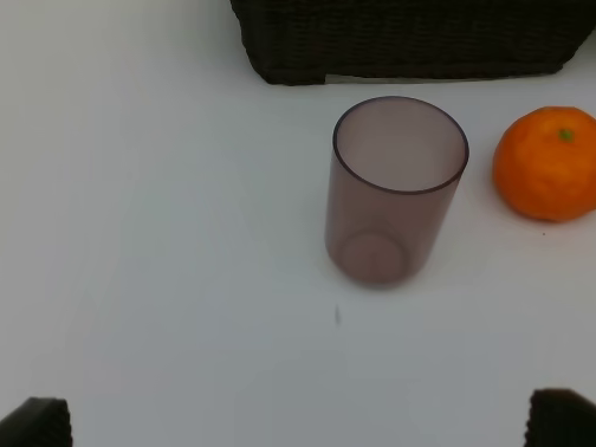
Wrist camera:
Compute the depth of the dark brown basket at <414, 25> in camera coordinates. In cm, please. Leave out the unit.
48.6

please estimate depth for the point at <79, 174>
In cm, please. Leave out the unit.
47.7

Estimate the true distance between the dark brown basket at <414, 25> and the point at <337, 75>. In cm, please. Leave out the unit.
6.6

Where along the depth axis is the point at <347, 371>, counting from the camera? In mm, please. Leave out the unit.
400

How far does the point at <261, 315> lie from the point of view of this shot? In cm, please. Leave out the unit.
42.0

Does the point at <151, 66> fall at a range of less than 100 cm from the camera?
Yep.

